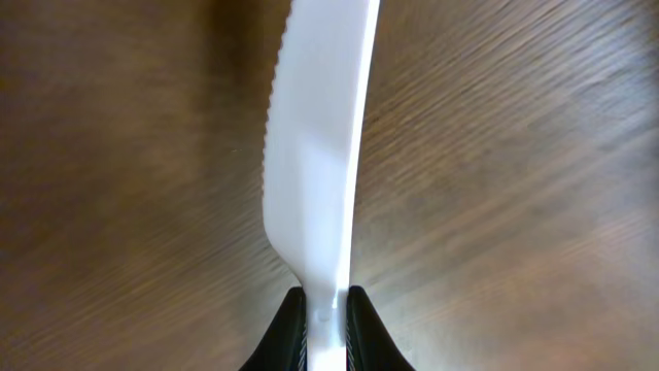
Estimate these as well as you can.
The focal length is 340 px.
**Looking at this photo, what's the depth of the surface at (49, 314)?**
124 mm

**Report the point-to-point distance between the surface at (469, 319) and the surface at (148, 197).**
122 mm

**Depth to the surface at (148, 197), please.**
99 mm

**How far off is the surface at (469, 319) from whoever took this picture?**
129 mm

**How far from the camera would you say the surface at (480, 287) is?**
120 mm

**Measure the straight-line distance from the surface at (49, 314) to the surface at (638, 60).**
202 mm

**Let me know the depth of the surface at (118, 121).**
87 mm

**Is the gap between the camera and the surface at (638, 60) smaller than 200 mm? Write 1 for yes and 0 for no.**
1

